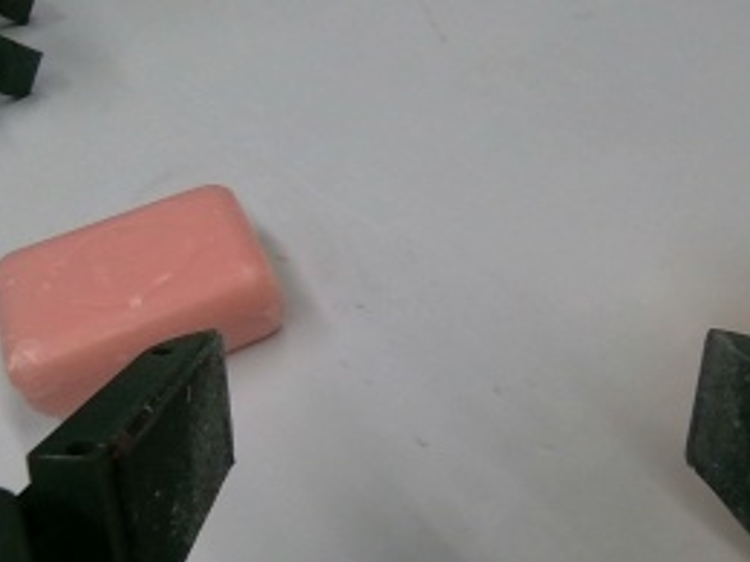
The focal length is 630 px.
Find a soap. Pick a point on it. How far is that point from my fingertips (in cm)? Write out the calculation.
Where the fingertips would meet: at (458, 382), depth ≈ 11.2 cm
Soap: at (137, 289), depth ≈ 17.7 cm
Ahead = object depth - fingertip depth = 17.7 - 11.2 = 6.5 cm
Right of the fingertips ≈ -8.6 cm
Down from the fingertips ≈ -2.2 cm
Total distance = sqrt(ahead^2 + right^2 + down^2) = sqrt(6.5^2 + (-8.6)^2 + (-2.2)^2) = 11.0 cm
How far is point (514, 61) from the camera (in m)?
0.28
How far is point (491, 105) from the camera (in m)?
0.26
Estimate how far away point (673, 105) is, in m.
0.26
